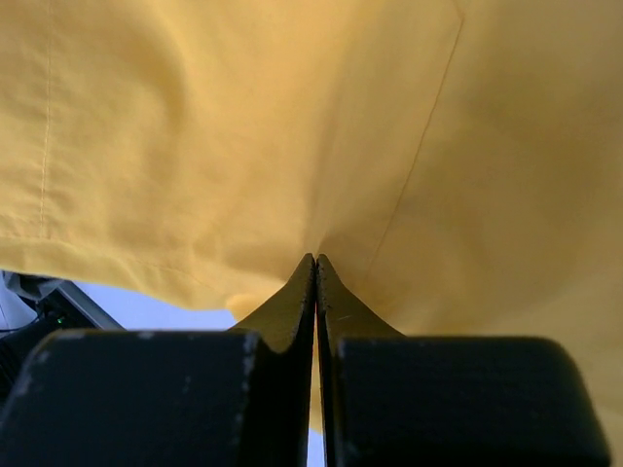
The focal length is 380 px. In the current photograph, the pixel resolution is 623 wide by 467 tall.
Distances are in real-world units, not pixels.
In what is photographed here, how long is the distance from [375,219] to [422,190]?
0.074 ft

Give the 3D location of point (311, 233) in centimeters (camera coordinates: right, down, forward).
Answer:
(-0.1, -0.1, 17.4)

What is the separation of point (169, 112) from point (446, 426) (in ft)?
0.623

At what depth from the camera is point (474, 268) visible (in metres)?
0.151

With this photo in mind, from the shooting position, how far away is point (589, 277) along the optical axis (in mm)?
131

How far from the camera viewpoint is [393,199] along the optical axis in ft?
0.514

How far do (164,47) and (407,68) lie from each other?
0.361 feet

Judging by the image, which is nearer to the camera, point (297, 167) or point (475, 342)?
point (475, 342)

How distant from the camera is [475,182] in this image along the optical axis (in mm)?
144

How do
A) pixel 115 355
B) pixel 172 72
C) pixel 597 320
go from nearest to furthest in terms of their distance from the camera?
1. pixel 115 355
2. pixel 597 320
3. pixel 172 72

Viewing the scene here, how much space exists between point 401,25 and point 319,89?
0.126 feet

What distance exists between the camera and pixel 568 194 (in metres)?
0.129

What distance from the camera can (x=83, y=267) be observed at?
210 mm

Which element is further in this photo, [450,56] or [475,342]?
[450,56]

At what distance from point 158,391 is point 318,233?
141 mm

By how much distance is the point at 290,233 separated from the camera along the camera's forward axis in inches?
6.99

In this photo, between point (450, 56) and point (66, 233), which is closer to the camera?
point (450, 56)

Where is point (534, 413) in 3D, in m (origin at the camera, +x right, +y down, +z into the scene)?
(0.017, 0.014, 0.030)

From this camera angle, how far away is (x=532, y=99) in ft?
0.409

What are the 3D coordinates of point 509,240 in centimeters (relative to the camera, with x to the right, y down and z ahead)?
(7.3, 0.2, 14.2)

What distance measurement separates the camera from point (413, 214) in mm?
159

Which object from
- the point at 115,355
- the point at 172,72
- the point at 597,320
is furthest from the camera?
the point at 172,72
